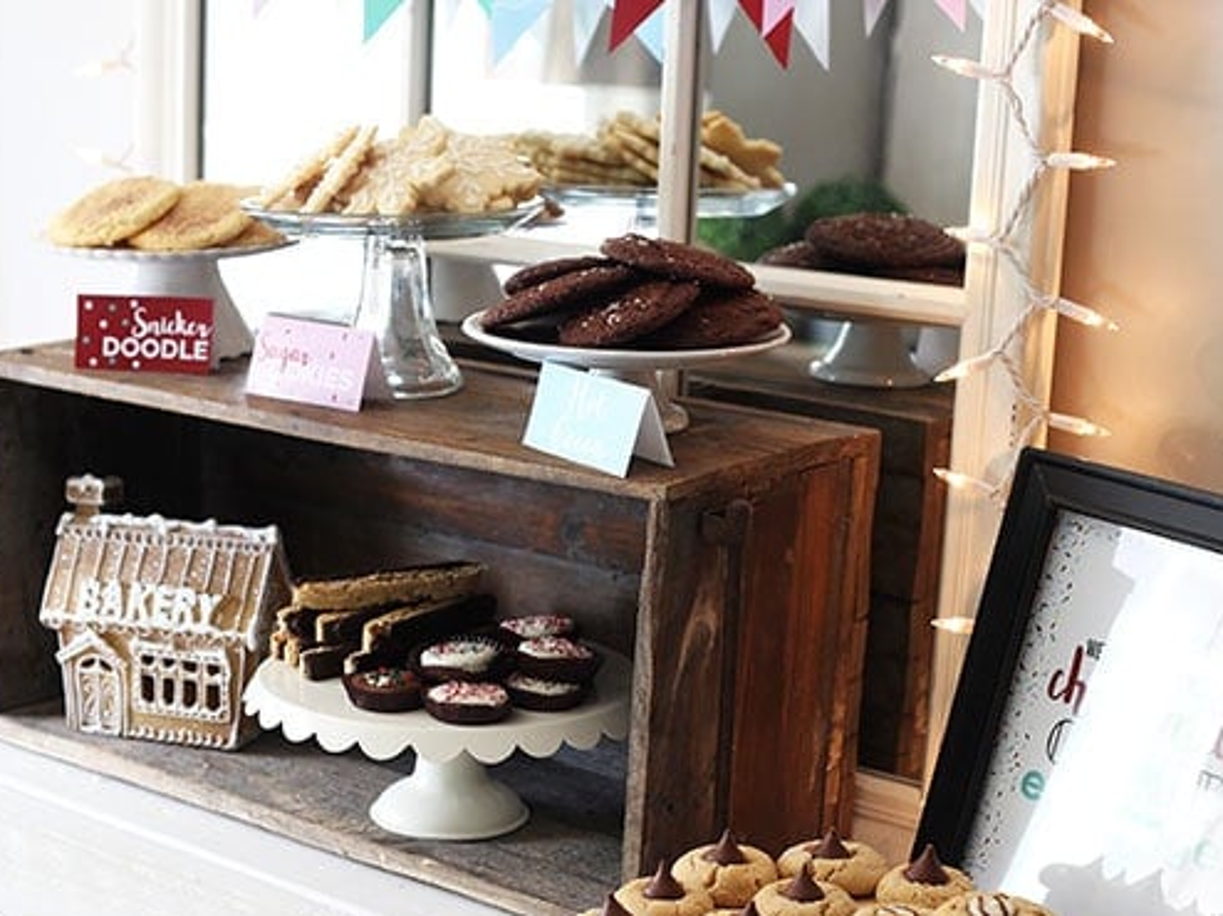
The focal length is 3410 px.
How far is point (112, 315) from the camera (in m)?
2.202
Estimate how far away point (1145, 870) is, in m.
1.877
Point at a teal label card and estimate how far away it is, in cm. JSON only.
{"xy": [595, 419], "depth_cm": 195.4}
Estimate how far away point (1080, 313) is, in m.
1.969
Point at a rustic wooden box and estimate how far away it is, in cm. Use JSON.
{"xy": [545, 538], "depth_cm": 224.7}
